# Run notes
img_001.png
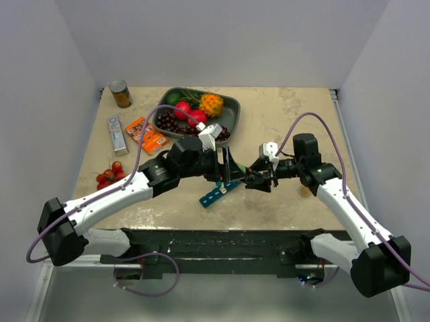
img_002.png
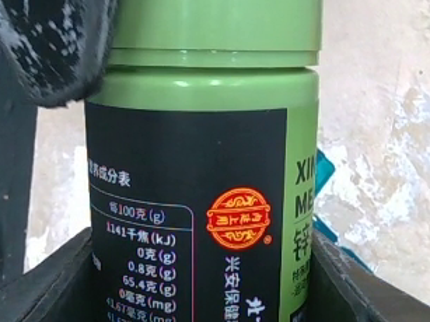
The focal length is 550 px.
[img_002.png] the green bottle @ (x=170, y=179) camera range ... 9.9 centimeters
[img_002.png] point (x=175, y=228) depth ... 10.1 centimeters
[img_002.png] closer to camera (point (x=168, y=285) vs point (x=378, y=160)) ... Point (x=168, y=285)
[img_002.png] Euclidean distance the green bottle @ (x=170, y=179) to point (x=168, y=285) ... 2.0 centimeters
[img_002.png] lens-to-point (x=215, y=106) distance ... 9.6 centimeters
